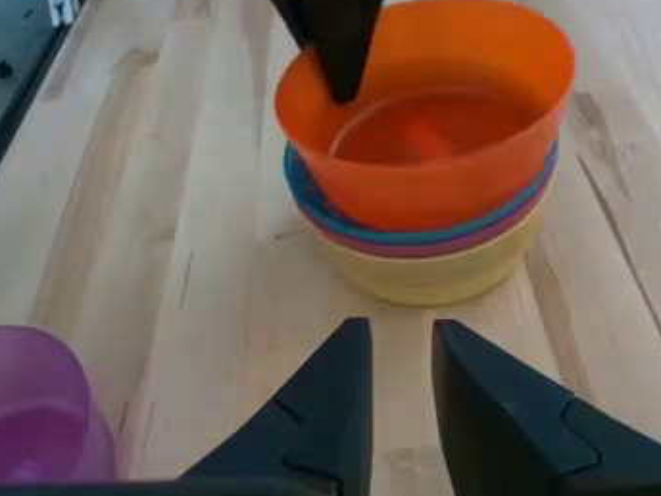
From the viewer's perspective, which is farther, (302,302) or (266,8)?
(266,8)

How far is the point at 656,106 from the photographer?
334 mm

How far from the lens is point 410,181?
8.04 inches

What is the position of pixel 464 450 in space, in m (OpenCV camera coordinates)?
(0.019, 0.029, 0.088)

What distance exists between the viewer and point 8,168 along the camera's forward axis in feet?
1.387

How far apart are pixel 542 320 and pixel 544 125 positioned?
0.306 ft

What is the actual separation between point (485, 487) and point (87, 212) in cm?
33.8

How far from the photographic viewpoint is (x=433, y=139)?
26.8 cm

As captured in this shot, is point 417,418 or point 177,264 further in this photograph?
point 177,264

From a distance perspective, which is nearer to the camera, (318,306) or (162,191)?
(318,306)

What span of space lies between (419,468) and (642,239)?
14.6 cm

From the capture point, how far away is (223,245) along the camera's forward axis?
33.0 cm

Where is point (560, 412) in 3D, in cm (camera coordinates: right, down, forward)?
(2.7, 1.9, 7.2)

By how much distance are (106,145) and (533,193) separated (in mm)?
294

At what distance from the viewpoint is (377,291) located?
10.57 inches

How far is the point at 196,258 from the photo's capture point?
1.075 ft

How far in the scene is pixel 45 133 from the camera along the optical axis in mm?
442
